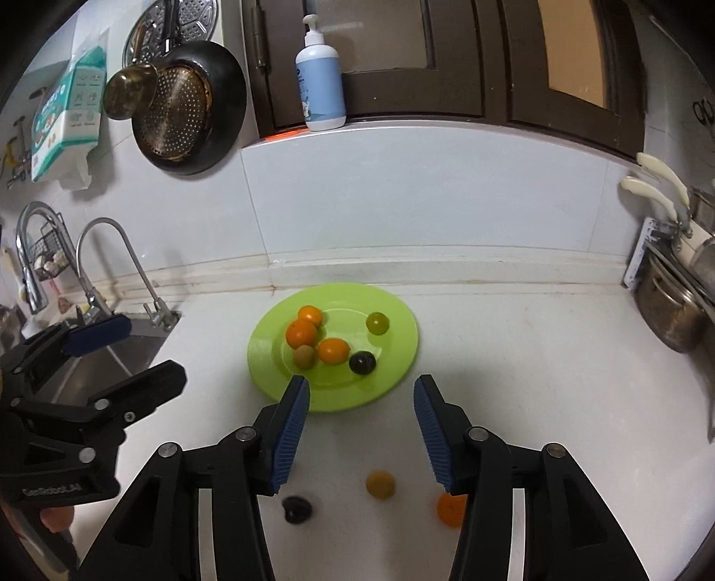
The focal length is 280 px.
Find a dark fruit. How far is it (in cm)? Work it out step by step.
Location: (363, 362)
Edges: (348, 363), (376, 363)
Size in pixels = 376 - 348 = 28 px
Physical size ≈ 3.0 cm
Depth = focal length * physical size / size in pixels = 280 * 3.0 / 28 = 30.0 cm
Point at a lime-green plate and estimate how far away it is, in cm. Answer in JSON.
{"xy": [346, 305], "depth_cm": 40.6}
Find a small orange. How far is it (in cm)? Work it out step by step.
Location: (301, 331)
Edges: (285, 336), (317, 330)
Size in pixels = sqrt((317 - 285)^2 + (336 - 330)^2) = 33 px
Physical size ≈ 4.1 cm
Depth = focal length * physical size / size in pixels = 280 * 4.1 / 33 = 34.8 cm
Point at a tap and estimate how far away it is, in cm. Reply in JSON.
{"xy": [162, 317], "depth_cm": 42.7}
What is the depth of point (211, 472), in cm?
6.0
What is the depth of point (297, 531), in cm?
18.2
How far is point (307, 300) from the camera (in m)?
0.411
